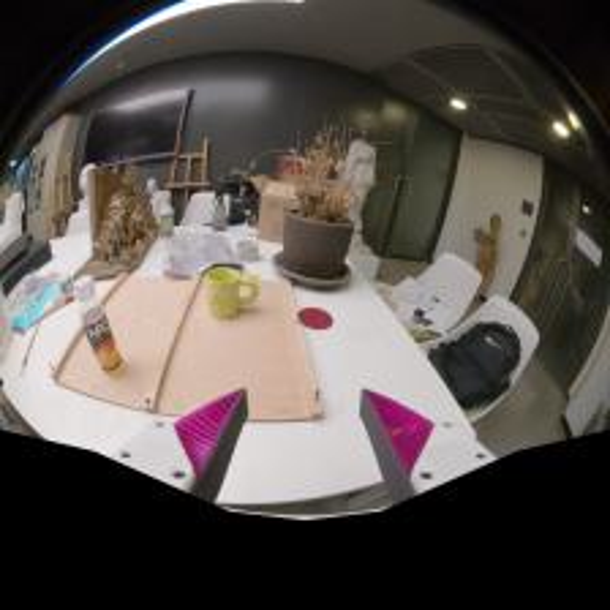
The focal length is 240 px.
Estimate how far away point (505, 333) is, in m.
0.761
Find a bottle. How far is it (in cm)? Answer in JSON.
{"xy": [219, 219], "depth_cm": 105.9}
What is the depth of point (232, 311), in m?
0.536
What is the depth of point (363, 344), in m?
0.543
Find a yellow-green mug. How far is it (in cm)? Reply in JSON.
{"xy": [224, 284], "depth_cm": 48.5}
